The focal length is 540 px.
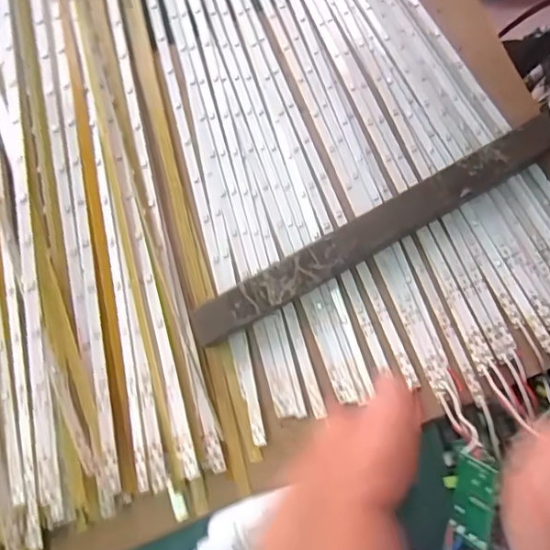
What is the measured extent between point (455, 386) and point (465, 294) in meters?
0.048

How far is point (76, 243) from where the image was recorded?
321 mm

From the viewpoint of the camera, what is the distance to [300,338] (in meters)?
0.295

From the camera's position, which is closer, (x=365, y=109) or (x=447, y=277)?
(x=447, y=277)

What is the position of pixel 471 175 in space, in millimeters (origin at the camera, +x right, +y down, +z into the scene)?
(105, -53, 274)

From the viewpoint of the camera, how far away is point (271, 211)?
12.32 inches

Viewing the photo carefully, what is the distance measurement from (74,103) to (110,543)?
0.239 m

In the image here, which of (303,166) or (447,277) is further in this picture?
(303,166)

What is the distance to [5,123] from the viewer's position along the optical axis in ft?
1.088

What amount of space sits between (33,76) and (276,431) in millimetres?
248

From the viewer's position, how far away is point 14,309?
0.307m

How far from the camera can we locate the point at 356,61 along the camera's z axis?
32.0 cm

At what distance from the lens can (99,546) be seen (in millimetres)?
295

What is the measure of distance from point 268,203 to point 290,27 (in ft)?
0.380

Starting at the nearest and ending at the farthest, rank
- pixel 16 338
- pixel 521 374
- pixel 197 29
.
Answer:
1. pixel 521 374
2. pixel 16 338
3. pixel 197 29

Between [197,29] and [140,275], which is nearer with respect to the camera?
[140,275]

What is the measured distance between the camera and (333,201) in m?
0.306

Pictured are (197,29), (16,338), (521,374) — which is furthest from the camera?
(197,29)

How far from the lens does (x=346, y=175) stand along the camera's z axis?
30.8 centimetres

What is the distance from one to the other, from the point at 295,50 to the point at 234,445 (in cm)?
23.0

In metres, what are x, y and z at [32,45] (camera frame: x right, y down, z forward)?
(-0.142, -0.139, 0.347)

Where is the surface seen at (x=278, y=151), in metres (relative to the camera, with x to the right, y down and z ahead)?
(0.003, -0.073, 0.320)

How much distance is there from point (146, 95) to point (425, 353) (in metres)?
0.226
